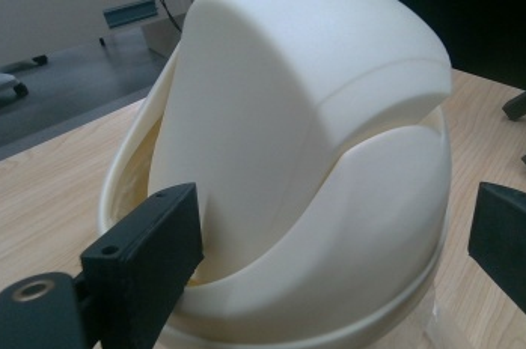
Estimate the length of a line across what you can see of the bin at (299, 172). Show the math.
True size ≈ 11.8 cm
Edge pixels: (106, 180), (449, 180)
Size in the image = 449 - 106 = 343 px
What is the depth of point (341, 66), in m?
0.079
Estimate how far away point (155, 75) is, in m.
1.709
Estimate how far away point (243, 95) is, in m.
0.091
